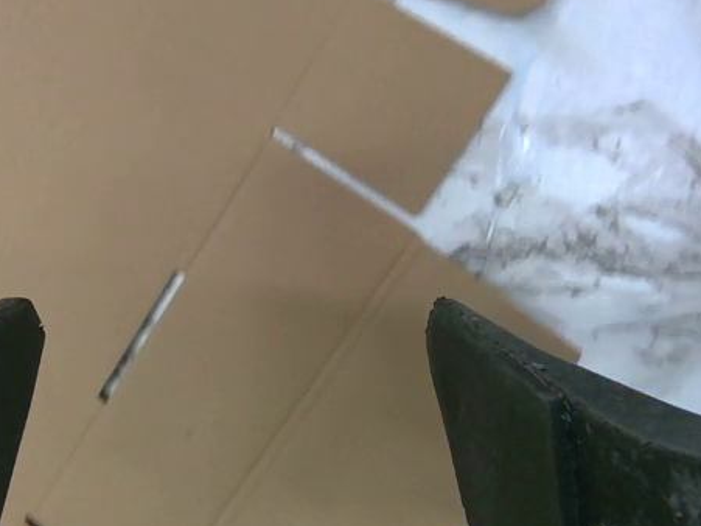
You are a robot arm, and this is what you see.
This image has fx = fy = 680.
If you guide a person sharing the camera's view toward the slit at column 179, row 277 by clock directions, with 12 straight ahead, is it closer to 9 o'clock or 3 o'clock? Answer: 9 o'clock
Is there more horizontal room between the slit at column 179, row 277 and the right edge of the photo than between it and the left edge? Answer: yes
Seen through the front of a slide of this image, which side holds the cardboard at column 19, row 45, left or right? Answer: left
